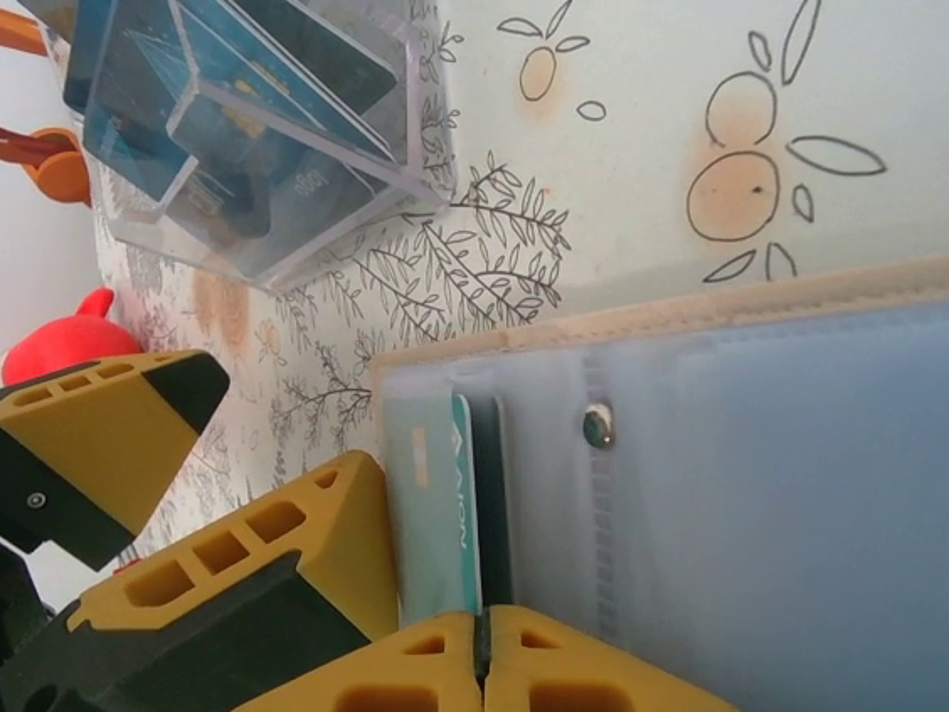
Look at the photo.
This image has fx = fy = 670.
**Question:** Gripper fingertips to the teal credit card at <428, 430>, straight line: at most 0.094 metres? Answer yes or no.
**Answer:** yes

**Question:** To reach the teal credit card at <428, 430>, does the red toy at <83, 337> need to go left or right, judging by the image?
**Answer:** right

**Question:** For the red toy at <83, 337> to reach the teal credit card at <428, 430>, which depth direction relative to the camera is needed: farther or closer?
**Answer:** closer

